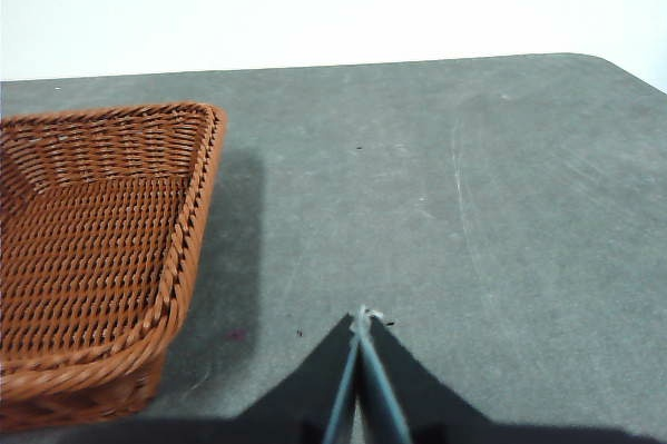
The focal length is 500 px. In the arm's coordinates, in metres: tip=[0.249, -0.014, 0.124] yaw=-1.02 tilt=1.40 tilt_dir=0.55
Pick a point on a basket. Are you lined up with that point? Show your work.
Basket: pixel (107, 187)
Going straight down, the gripper lands: below the picture
Offset right in the picture ≈ -0.210 m
Offset up in the picture ≈ 0.271 m
Picture right, in the arm's axes = (cos(yaw), sin(yaw)) = (cos(-1.02), sin(-1.02)) = (0.523, -0.852)
Picture up, in the arm's axes = (-sin(yaw), cos(yaw)) = (0.852, 0.523)
Move = offset right · picture right + offset up · picture up = -0.210 · (0.523, -0.852) + 0.271 · (0.852, 0.523) = (0.121, 0.321) m
Goal = tip + move = (0.249, -0.014) + (0.121, 0.321) = (0.370, 0.307) m
Distance to move = √(0.121² + 0.321²) = 0.343 m
Lined up (within 0.02 m)? 0.343 ≥ 0.02, so no
